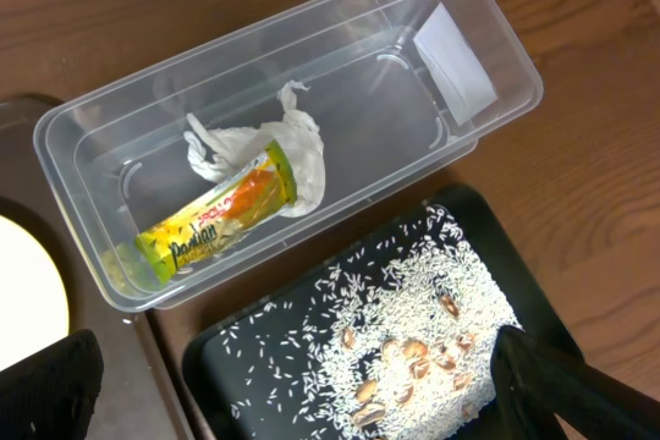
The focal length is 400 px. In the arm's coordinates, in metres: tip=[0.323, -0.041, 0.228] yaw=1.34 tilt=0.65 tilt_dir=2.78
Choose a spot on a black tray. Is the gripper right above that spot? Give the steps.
Black tray: pixel (212, 377)
Spot straight below the gripper: (262, 322)
Gap right in the picture ≈ -0.039 m
Gap up in the picture ≈ -0.043 m
Picture right, in the arm's axes = (cos(yaw), sin(yaw)) = (cos(1.34), sin(1.34)) = (0.229, 0.973)
Picture up, in the arm's axes = (-sin(yaw), cos(yaw)) = (-0.973, 0.229)
Move = gap right * picture right + gap up * picture up = -0.039 * (0.229, 0.973) + (-0.043) * (-0.973, 0.229) = (0.033, -0.048) m
New position = tip + move = (0.323, -0.041) + (0.033, -0.048) = (0.356, -0.089) m
Length of the move = sqrt(0.033^2 + (-0.048)^2) = 0.058 m
Lined up (within 0.02 m)? 0.058 >= 0.02, so no
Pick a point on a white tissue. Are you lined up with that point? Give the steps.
White tissue: pixel (236, 144)
Spot straight below the gripper: (262, 322)
Gap right in the picture ≈ -0.023 m
Gap up in the picture ≈ 0.139 m
Picture right, in the arm's axes = (cos(yaw), sin(yaw)) = (cos(1.34), sin(1.34)) = (0.229, 0.973)
Picture up, in the arm's axes = (-sin(yaw), cos(yaw)) = (-0.973, 0.229)
Move = gap right * picture right + gap up * picture up = -0.023 * (0.229, 0.973) + 0.139 * (-0.973, 0.229) = (-0.141, 0.009) m
New position = tip + move = (0.323, -0.041) + (-0.141, 0.009) = (0.182, -0.032) m
Length of the move = sqrt((-0.141)^2 + 0.009^2) = 0.141 m
Lined up (within 0.02 m)? 0.141 >= 0.02, so no
